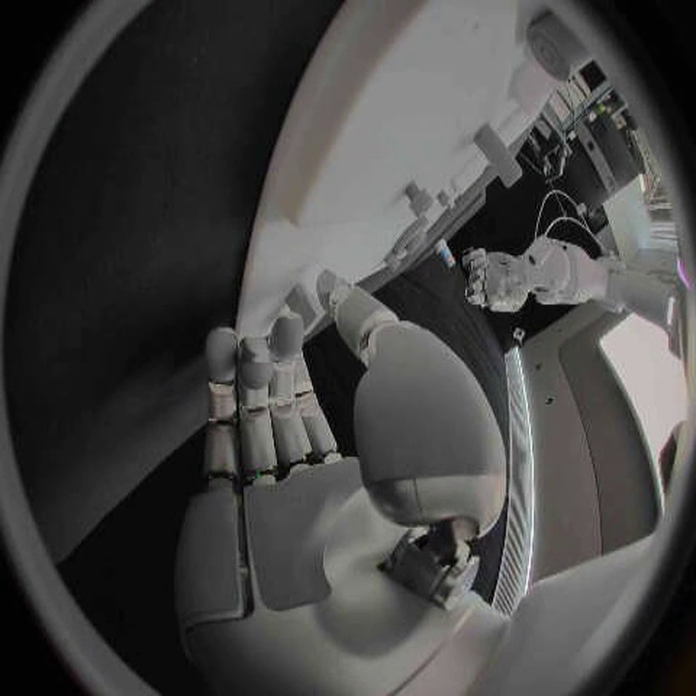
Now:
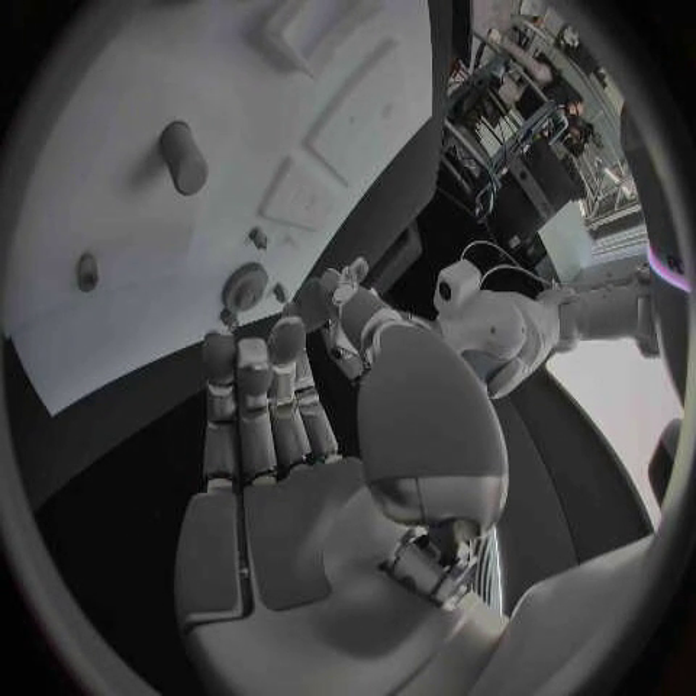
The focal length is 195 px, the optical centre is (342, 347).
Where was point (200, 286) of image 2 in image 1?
[397, 228]
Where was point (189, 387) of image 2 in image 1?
[322, 322]
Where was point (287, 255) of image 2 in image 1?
[434, 210]
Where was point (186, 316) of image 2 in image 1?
[375, 253]
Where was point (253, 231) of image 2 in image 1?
[439, 191]
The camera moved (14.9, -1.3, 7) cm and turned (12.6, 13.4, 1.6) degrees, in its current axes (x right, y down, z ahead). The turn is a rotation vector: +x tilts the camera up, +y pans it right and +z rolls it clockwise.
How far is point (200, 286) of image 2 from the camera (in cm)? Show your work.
Match in image 1: (397, 228)
Lens distortion: too large to triangulate
Depth ≈ 15.8 cm
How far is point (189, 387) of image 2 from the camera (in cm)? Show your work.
Match in image 1: (322, 322)
Lens distortion: too large to triangulate
Depth ≈ 27.7 cm
